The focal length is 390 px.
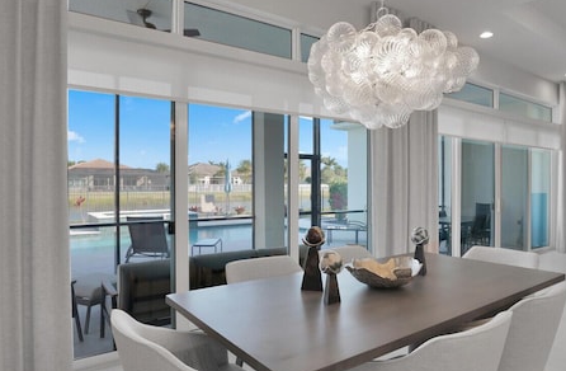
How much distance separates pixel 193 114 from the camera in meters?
3.13

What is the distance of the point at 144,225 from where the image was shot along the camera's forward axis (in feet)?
9.73

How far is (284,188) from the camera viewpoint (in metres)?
3.66

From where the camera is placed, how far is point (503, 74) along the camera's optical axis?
18.8 ft

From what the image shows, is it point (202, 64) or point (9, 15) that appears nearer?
point (9, 15)

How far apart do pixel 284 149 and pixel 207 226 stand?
1.01 m

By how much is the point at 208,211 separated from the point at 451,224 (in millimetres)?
3615

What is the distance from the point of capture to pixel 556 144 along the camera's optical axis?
6.93 m

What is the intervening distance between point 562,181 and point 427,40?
6402 millimetres

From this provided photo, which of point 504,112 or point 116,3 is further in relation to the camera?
point 504,112

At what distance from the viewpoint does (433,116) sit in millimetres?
4483

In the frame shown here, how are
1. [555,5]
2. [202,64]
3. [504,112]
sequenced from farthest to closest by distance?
[504,112]
[555,5]
[202,64]

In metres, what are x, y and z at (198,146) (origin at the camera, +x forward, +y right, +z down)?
(3.18, -0.69, -0.32)

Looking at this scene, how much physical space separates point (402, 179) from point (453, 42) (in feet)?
6.58

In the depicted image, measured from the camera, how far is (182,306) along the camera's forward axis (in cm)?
171

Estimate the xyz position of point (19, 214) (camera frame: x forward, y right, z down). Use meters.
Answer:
(2.27, -1.53, 0.17)

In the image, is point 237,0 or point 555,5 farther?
point 555,5

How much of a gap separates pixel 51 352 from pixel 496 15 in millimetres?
5055

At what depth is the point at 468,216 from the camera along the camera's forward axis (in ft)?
18.6

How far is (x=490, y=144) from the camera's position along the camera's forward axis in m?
5.99

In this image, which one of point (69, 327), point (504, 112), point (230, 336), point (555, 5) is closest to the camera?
point (230, 336)

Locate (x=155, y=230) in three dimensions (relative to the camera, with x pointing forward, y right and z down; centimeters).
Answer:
(301, -99, 35)

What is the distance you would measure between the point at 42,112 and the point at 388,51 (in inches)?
80.8
